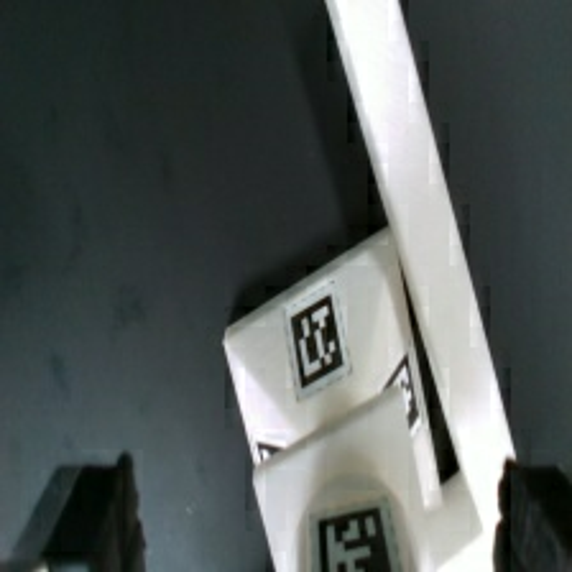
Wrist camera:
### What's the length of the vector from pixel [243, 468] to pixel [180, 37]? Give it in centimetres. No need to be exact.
Roughly 13 centimetres in a straight line.

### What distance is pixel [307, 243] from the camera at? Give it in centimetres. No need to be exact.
About 20 centimetres from the camera.

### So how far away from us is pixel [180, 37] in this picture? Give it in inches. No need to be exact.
Its depth is about 7 inches.

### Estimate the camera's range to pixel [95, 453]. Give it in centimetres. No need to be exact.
22 centimetres or so.

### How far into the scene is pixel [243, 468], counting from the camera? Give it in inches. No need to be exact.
Its depth is about 9 inches.

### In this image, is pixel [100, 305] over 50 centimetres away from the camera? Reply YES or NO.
NO

